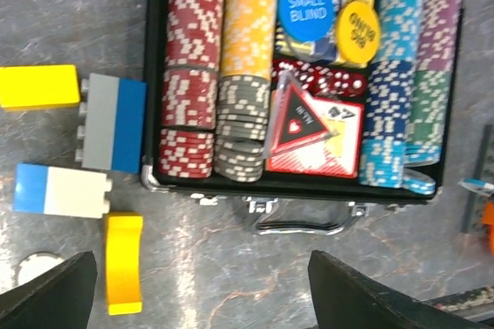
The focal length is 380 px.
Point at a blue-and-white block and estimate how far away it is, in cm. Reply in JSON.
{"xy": [59, 191], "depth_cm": 25.7}
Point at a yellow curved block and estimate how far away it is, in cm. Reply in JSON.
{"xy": [124, 224], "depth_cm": 28.3}
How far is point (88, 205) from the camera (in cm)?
26.5
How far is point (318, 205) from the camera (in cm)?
36.9
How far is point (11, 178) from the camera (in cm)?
27.4
